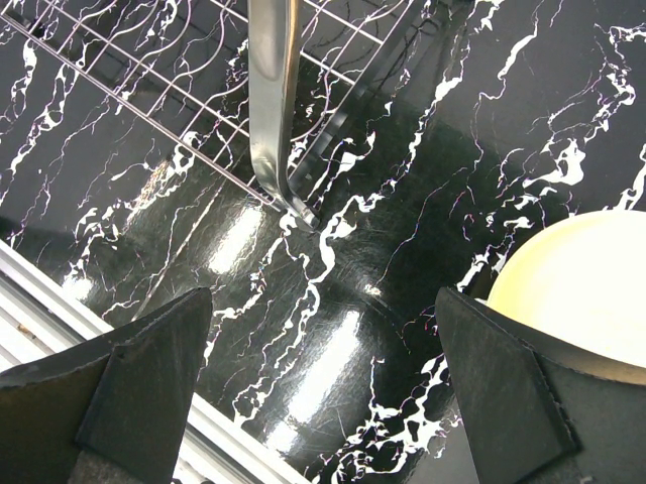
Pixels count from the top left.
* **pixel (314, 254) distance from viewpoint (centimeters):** 35.8
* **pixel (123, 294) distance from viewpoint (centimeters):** 38.1
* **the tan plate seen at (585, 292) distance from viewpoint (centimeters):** 31.0
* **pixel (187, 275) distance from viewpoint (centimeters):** 37.3
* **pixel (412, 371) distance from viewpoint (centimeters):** 33.6
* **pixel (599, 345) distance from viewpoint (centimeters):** 30.5
